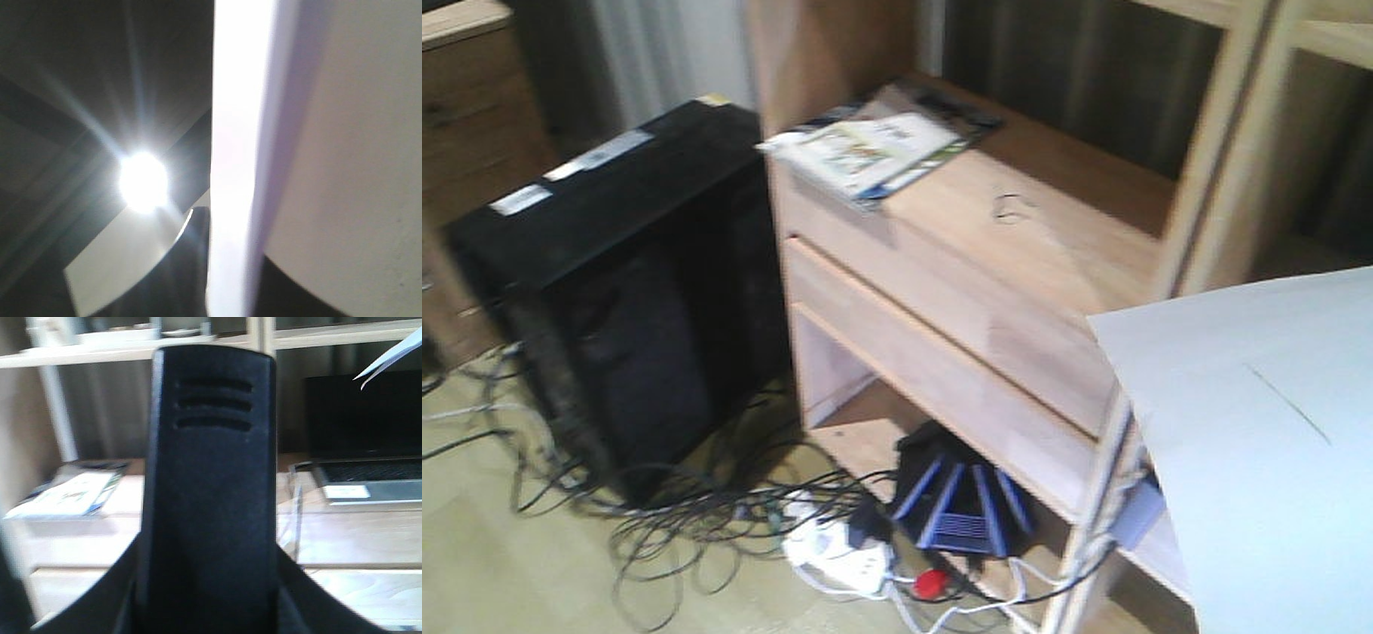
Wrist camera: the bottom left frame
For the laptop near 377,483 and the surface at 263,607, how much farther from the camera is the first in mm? 755 millimetres
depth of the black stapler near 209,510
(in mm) 91 millimetres
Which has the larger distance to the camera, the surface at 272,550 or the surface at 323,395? the surface at 323,395
